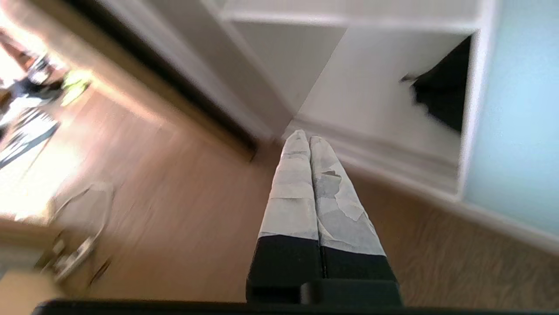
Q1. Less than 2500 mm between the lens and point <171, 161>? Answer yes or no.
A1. yes

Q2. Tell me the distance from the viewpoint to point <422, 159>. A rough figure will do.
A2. approx. 785 mm

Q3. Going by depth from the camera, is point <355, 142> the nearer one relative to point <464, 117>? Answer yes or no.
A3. no

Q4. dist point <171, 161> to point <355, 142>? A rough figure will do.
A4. approx. 894 mm

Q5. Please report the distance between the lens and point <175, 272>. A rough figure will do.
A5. approx. 1077 mm

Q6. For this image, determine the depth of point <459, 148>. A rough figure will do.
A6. approx. 749 mm

